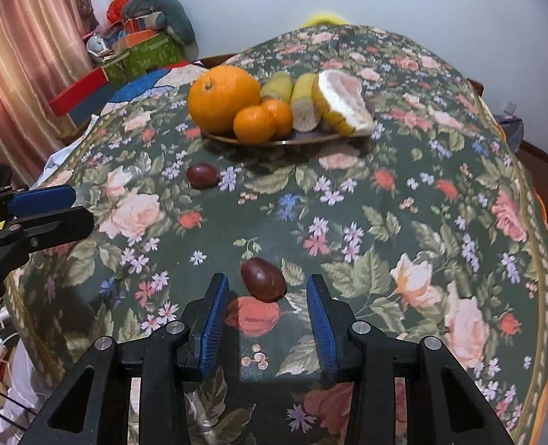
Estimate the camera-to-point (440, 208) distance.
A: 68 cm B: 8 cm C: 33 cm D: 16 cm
D
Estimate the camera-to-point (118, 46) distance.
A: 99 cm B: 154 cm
A
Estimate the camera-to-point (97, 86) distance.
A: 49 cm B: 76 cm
B
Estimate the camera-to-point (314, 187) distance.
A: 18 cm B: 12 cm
A
